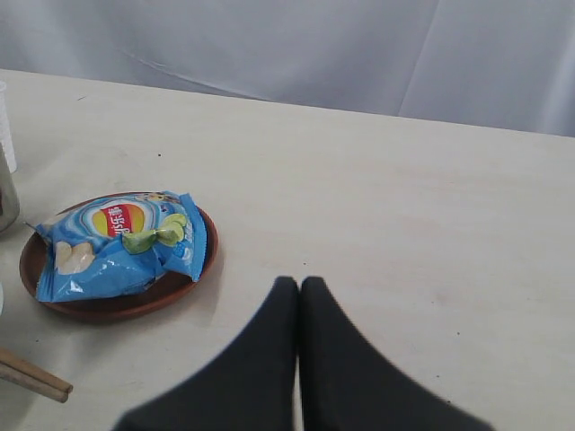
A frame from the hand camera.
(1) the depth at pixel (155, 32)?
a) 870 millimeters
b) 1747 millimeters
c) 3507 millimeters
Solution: a)
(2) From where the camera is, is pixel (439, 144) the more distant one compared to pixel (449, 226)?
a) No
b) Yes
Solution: b)
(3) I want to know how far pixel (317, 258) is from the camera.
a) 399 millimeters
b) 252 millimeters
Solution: a)
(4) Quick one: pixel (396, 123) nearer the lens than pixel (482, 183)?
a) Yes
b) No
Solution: b)
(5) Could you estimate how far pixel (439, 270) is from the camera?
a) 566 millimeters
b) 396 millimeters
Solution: b)
